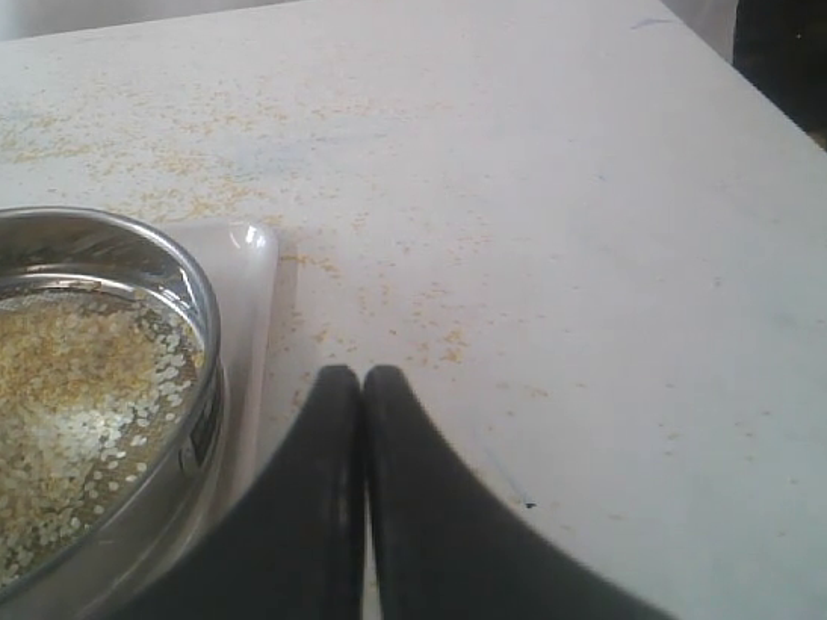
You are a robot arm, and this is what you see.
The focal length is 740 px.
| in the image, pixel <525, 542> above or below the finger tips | below |
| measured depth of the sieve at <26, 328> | 35.7 cm |
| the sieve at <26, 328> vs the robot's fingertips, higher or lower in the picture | higher |
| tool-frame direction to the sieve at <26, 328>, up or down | down |
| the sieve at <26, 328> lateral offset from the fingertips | left: 15.1 cm |
